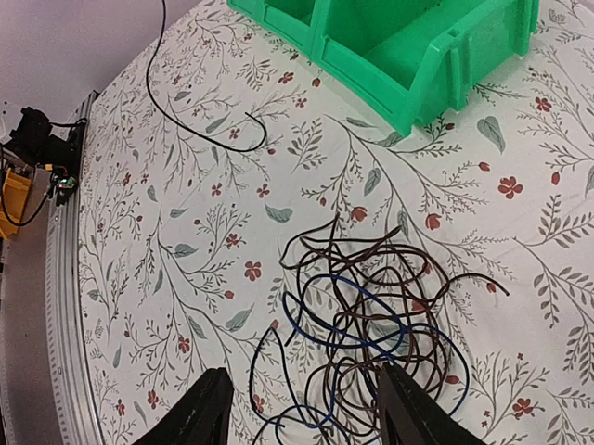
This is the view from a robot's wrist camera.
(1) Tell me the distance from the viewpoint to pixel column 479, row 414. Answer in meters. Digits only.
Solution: 0.144
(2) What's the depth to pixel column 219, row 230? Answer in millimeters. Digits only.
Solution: 276
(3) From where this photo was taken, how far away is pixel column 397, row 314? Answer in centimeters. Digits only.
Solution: 18.8
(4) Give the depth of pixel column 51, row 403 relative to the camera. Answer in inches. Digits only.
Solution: 12.8
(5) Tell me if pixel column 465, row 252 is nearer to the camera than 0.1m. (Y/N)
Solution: N
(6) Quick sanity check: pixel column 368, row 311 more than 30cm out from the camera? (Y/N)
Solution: N
